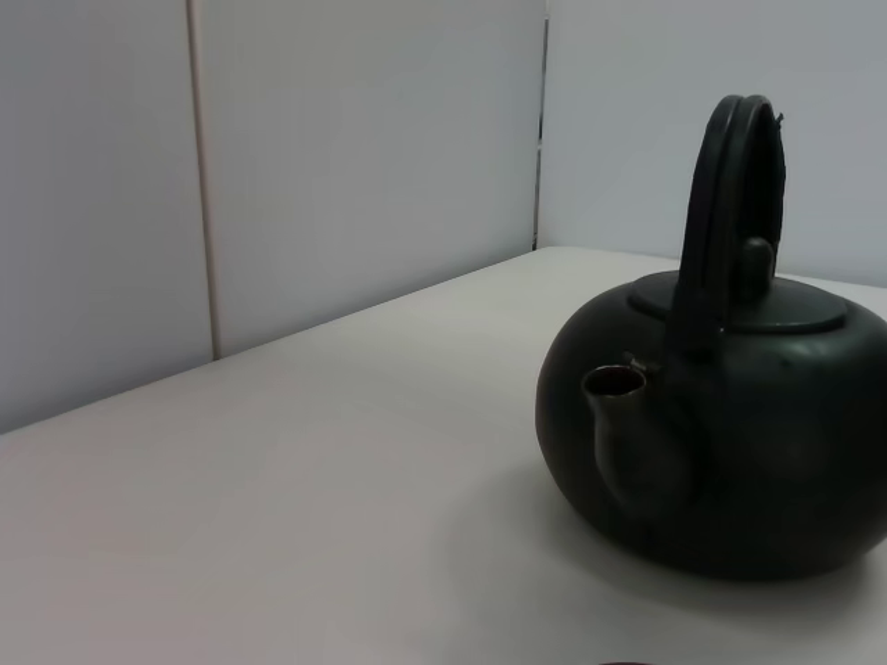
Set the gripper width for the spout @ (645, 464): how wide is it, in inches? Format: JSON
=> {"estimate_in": 0.9}
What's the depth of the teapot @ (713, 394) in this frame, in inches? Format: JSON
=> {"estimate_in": 9.9}
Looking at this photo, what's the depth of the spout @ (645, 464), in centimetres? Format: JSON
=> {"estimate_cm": 23.8}
